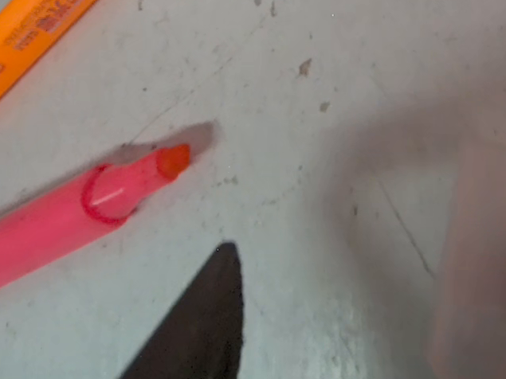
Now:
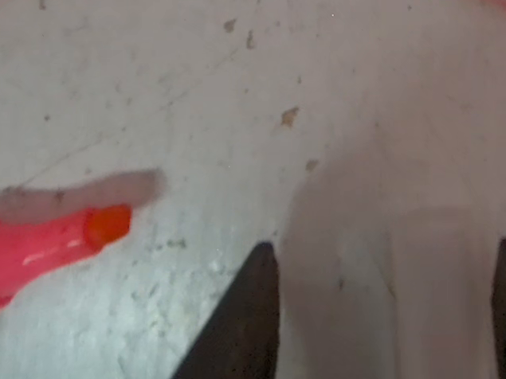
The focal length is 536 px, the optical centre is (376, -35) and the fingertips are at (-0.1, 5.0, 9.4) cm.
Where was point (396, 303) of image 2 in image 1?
[403, 226]
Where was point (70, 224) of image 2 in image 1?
[149, 159]
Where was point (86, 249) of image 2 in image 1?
[161, 178]
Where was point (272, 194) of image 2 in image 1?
[296, 134]
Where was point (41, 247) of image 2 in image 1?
[133, 178]
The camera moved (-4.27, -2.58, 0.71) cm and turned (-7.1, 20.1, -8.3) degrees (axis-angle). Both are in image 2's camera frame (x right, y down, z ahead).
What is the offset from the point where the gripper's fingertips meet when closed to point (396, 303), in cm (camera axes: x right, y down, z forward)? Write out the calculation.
Match in image 1: (403, 226)
Lens distortion: small
With the camera's turn undone = (403, 226) rotated by (7.1, -20.1, 8.3) degrees = (180, 147)
Shift in x = 180 - 396 = -216 px
Pixels from centre = 180 - 376 = -196 px
Depth = (focal length × move right - pixels from centre × move ahead) / shift = (536 × (-4.27) - (-196) × 0.71) / (-216) = (-2288.72 - (-139.16)) / (-216) = -2149.56 / (-216) = 10.0 cm
Right of the camera ≈ 0.4 cm
Down from the camera ≈ 5.9 cm
From the fingertips = (right, down, depth) - fingertips = (0.4, 5.9, 10.0) - (-0.1, 5.0, 9.4) = (0.5, 0.9, 0.6) cm
Between the fingers? yes
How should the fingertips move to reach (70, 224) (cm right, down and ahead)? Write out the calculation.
Match in image 1: (149, 159)
Lens distortion: small
With the camera's turn undone = (149, 159) rotated by (7.1, -20.1, 8.3) degrees = (-138, 69)
Shift in x = -138 - 70 = -208 px
Pixels from centre = -138 - 376 = -514 px
Depth = (focal length × move right - pixels from centre × move ahead) / shift = (536 × (-4.27) - (-514) × 0.71) / (-208) = (-2288.72 - (-364.94)) / (-208) = -1923.78 / (-208) = 9.2 cm
Right of the camera ≈ -5.3 cm
Down from the camera ≈ 4.2 cm
From the fingertips = (right, down, depth) - fingertips = (-5.3, 4.2, 9.2) - (-0.1, 5.0, 9.4) = (-5.2, -0.8, -0.2) cm
Between the fingers? no
